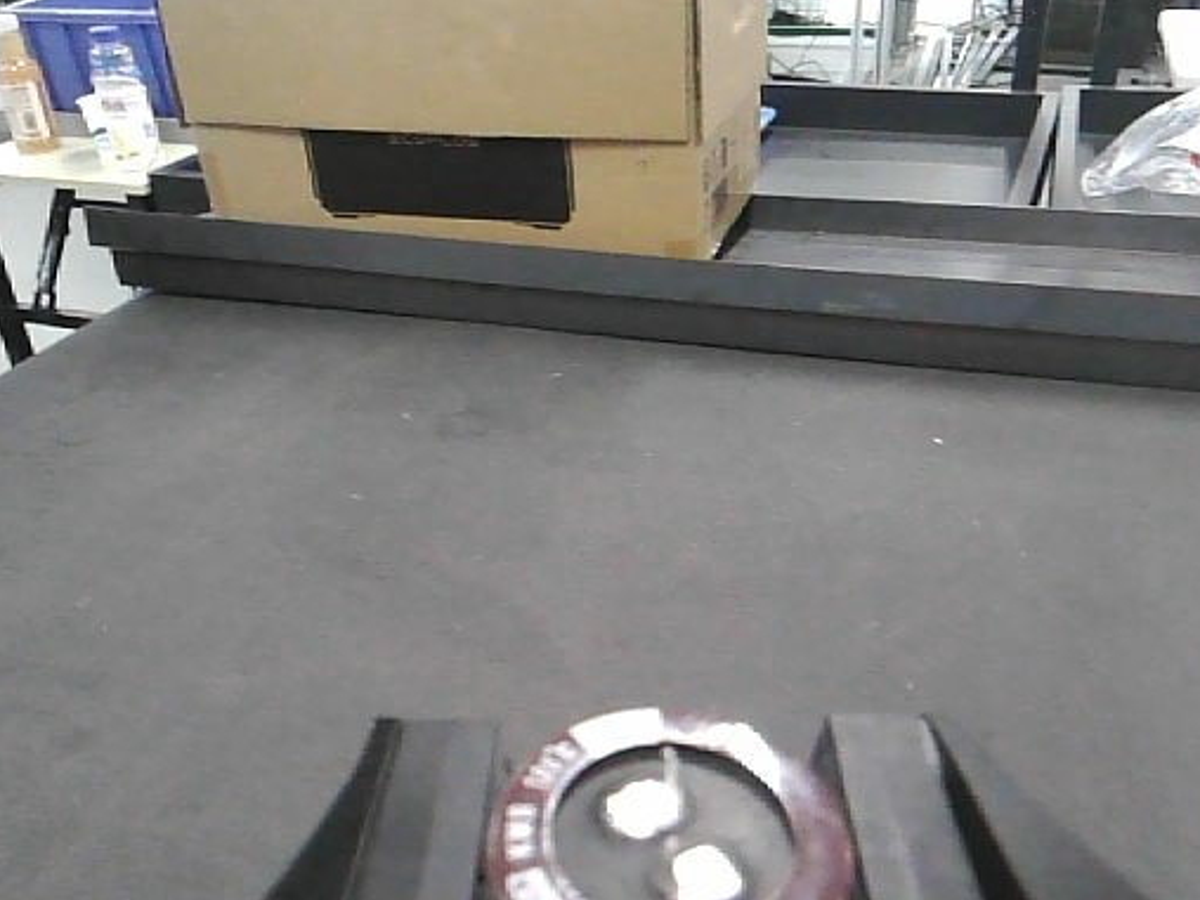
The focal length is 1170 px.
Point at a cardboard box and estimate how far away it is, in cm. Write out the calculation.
Location: (459, 88)
Edges: (185, 108), (759, 108)
Size in pixels = 759 - 185 = 574 px
True size: about 51.6 cm
Depth = focal length * true size / size in pixels = 1170 * 51.6 / 574 = 105.2 cm
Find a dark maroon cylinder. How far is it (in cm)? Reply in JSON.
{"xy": [672, 865], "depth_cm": 9.2}
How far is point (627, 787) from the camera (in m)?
0.098
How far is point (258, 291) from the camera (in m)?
1.102
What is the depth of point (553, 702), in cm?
62.3
